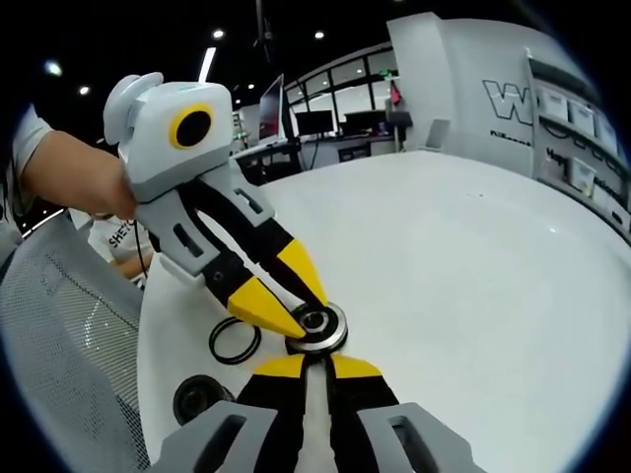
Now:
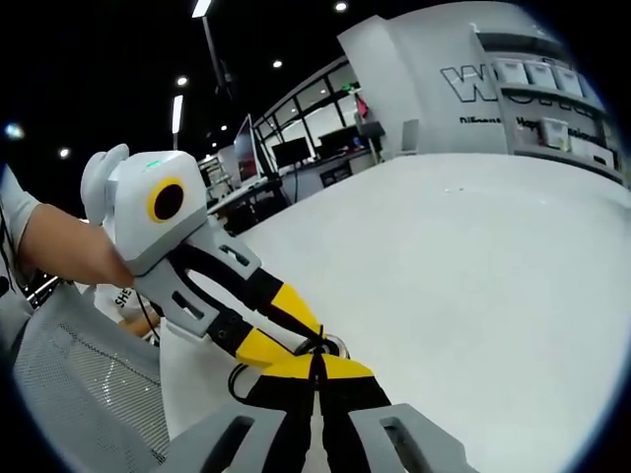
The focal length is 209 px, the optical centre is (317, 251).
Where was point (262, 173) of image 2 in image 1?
[283, 135]
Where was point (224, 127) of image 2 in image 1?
[251, 86]
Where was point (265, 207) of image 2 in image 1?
[278, 170]
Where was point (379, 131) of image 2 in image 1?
[407, 122]
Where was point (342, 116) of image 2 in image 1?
[373, 99]
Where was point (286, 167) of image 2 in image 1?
[306, 135]
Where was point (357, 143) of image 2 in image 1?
[382, 128]
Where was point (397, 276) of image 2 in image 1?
[408, 258]
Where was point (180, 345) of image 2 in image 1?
[170, 285]
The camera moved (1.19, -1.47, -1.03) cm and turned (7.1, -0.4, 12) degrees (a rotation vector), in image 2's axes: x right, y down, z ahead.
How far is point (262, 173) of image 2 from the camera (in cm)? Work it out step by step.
Match in image 1: (283, 135)
Lens distortion: too large to triangulate
Estimated depth ≈ 64.1 cm
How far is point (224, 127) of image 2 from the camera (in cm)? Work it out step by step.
Match in image 1: (251, 86)
Lens distortion: too large to triangulate
Estimated depth ≈ 356.0 cm
